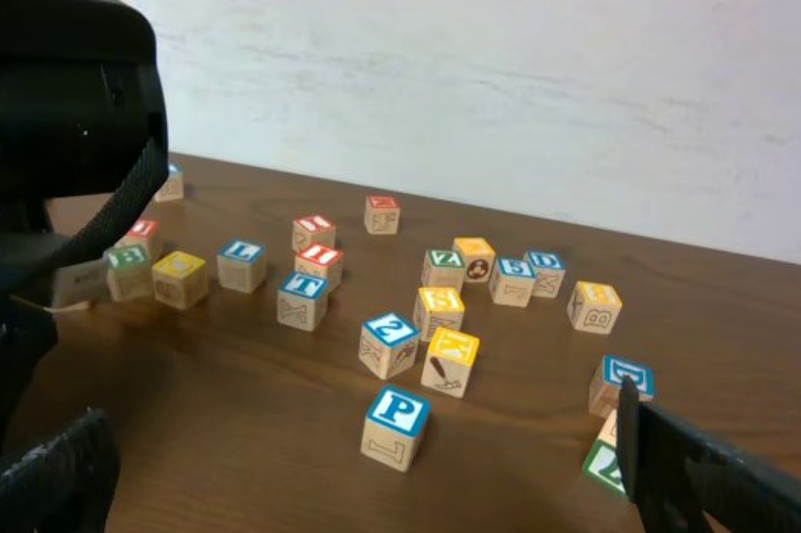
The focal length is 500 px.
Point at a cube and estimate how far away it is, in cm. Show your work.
Pixel: (402, 408)
Endpoints: (380, 460), (409, 392)
Size in the image = sqrt((409 - 380)**2 + (460 - 392)**2) = 74 px
Physical size ~ 4.1 cm
Distance = focal length * physical size / size in the image = 500 * 4.1 / 74 = 27.7 cm
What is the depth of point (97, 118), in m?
0.16
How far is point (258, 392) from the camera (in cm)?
32.1
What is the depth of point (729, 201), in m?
0.55
